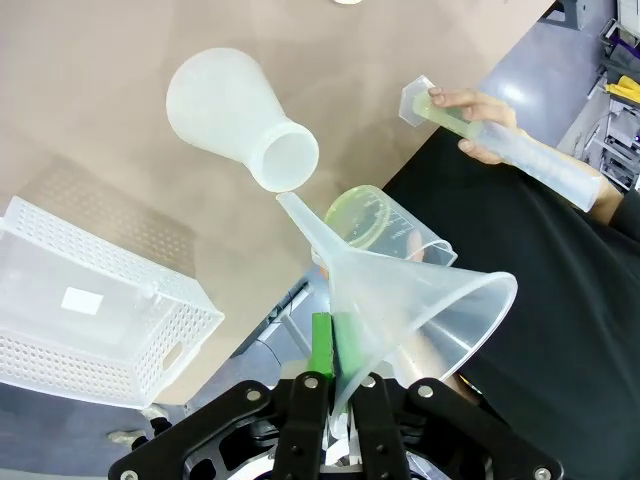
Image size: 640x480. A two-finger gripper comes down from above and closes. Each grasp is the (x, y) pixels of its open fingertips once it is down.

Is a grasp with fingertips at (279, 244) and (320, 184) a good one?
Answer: Yes

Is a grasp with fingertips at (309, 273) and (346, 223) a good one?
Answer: No

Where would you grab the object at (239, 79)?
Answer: [[268, 240], [338, 120]]

